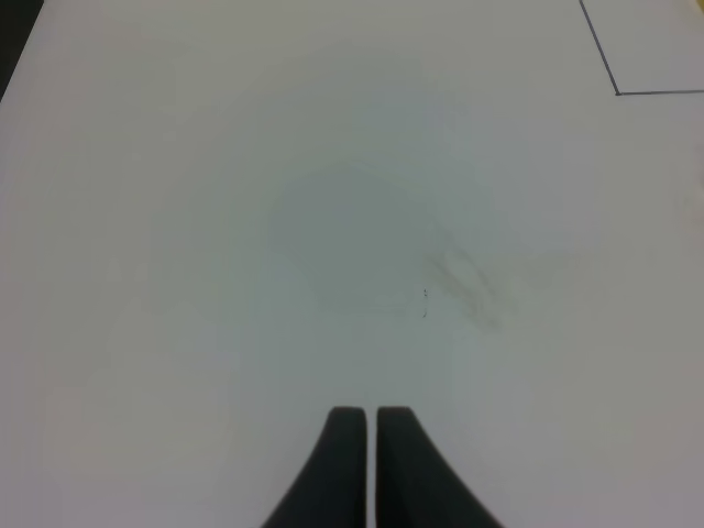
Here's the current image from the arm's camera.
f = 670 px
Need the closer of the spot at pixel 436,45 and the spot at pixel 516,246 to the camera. spot at pixel 516,246
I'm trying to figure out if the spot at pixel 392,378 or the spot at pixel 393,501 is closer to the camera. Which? spot at pixel 393,501
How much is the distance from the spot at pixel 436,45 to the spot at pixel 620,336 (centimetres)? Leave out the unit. 28
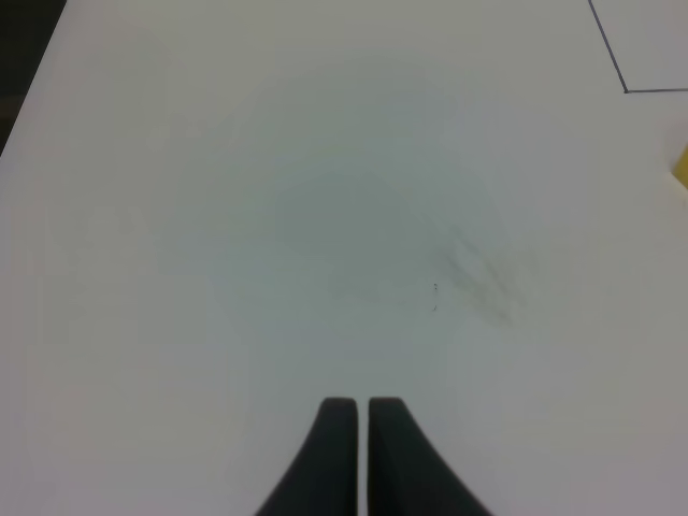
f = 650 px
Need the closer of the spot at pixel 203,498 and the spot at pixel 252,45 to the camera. spot at pixel 203,498
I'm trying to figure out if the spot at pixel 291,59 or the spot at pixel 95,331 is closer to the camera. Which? spot at pixel 95,331
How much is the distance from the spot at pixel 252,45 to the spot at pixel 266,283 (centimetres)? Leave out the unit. 23
